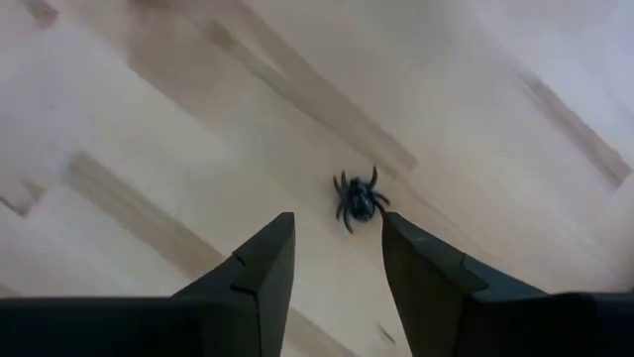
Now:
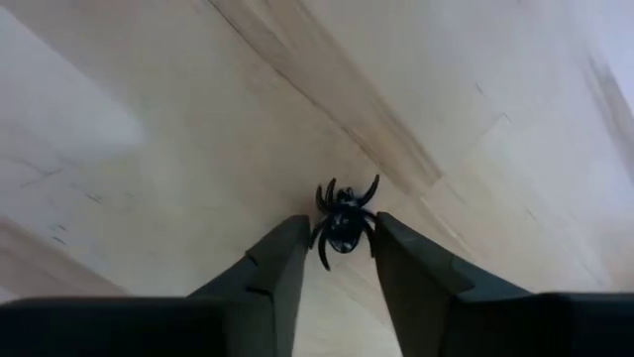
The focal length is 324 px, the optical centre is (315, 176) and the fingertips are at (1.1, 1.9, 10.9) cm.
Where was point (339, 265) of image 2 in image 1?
[360, 231]
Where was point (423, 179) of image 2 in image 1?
[404, 167]
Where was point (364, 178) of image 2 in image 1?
[363, 168]
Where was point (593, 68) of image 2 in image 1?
[523, 79]
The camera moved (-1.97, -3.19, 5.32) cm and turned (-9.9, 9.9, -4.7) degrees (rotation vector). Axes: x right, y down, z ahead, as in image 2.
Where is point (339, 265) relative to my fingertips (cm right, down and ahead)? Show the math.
Same point in image 1: (360, 231)
Lens distortion: small
Corrected for the turn = (360, 231) rotated by (9.9, -9.9, 4.7) degrees = (301, 175)
Disparity in y = 175 - 265 = -90 px
Pixels from centre = 175 - 176 = -1 px
Depth = (focal length · move down - pixels from centre · move ahead) / disparity = (324 · (-3.19) - (-1) · 5.32) / (-90) = (-1033.56 - (-5.32)) / (-90) = -1028.24 / (-90) = 11.4 cm
Right of the camera = (x - centre x) · depth / focal length = (339 - 315) · 11.4 / 324 = 0.8 cm
Down from the camera = (y - centre y) · depth / focal length = (265 - 176) · 11.4 / 324 = 3.1 cm
From the fingertips = (right, down, depth) - fingertips = (0.8, 3.1, 11.4) - (1.1, 1.9, 10.9) = (-0.3, 1.2, 0.5) cm
Between the fingers? maybe
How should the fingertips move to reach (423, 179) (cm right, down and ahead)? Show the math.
Same point in image 1: (404, 167)
Lens distortion: small
Corrected for the turn = (404, 167) rotated by (9.9, -9.9, 4.7) degrees = (350, 116)
Disparity in x = 350 - 423 = -73 px
Pixels from centre = 350 - 315 = 35 px
Depth = (focal length · move right - pixels from centre · move ahead) / disparity = (324 · (-1.97) - 35 · 5.32) / (-73) = (-638.28 - 186.2) / (-73) = -824.48 / (-73) = 11.3 cm
Right of the camera = (x - centre x) · depth / focal length = (423 - 315) · 11.3 / 324 = 3.8 cm
Down from the camera = (y - centre y) · depth / focal length = (179 - 176) · 11.3 / 324 = 0.1 cm
From the fingertips = (right, down, depth) - fingertips = (3.8, 0.1, 11.3) - (1.1, 1.9, 10.9) = (2.7, -1.8, 0.4) cm
Between the fingers? maybe
